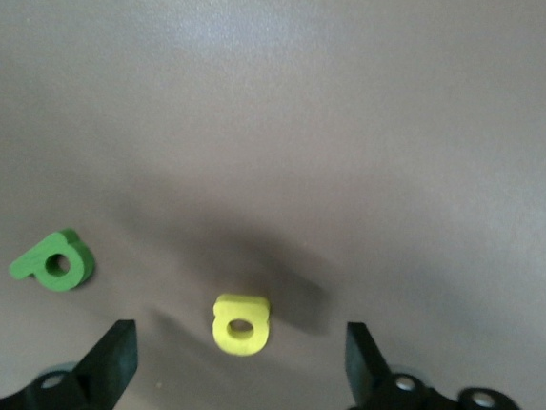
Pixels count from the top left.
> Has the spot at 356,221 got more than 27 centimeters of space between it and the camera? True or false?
false
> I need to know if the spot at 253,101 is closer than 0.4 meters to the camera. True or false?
true
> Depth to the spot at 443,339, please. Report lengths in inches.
6.5 inches
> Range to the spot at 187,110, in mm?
150 millimeters
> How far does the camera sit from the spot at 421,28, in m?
0.140 meters
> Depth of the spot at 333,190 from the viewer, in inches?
6.1 inches
